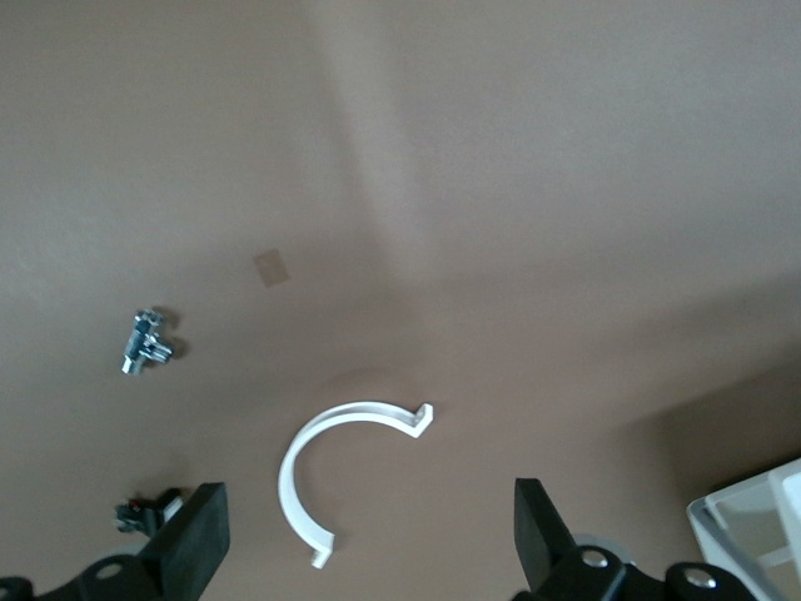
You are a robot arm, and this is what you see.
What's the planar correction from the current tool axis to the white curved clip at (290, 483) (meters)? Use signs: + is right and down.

[-0.101, 0.137]

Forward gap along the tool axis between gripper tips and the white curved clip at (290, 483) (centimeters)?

29.5

